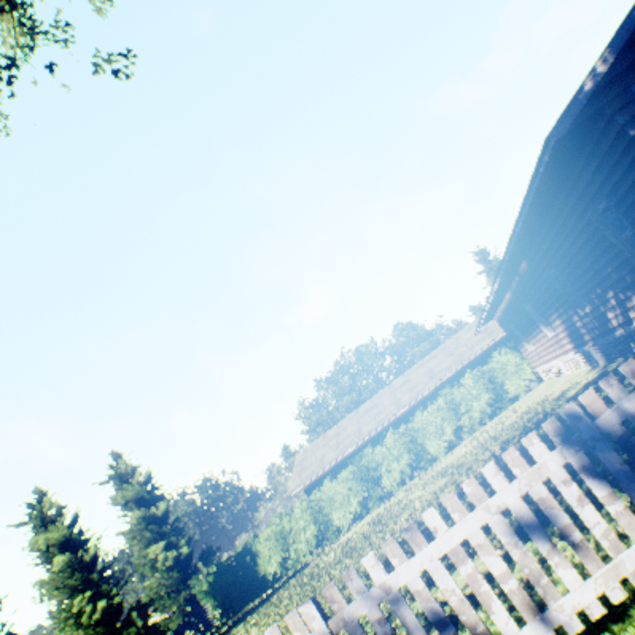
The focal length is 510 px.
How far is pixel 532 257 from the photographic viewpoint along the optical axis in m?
15.3

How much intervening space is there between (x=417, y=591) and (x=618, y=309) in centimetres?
1117

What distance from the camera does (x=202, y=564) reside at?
1314 inches

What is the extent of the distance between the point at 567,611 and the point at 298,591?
16854 mm

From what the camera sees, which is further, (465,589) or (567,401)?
(567,401)

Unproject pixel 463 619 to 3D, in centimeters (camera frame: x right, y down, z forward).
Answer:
(109, 220, 368)

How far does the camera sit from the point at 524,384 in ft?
89.1

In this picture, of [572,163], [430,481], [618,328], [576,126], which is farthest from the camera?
[430,481]

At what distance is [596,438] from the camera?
3.56 meters

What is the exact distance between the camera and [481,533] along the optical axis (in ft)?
12.3

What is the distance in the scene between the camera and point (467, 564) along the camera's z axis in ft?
12.3

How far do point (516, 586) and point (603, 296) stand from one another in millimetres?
11027

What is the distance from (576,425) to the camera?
3.61m

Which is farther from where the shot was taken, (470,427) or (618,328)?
(470,427)

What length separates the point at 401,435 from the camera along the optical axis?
29.7 m

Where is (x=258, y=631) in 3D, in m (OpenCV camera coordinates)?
(-1.67, 9.59, 16.18)

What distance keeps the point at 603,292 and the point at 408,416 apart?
20839 mm

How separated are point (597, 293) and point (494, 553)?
36.7ft

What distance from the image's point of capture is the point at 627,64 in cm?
781

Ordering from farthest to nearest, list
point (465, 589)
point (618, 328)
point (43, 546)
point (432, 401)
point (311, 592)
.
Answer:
point (432, 401) → point (43, 546) → point (311, 592) → point (618, 328) → point (465, 589)

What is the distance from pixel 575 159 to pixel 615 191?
104 centimetres

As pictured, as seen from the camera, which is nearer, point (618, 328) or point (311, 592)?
point (618, 328)

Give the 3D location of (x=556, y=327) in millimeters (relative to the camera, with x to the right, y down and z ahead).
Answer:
(8839, 340, 17884)
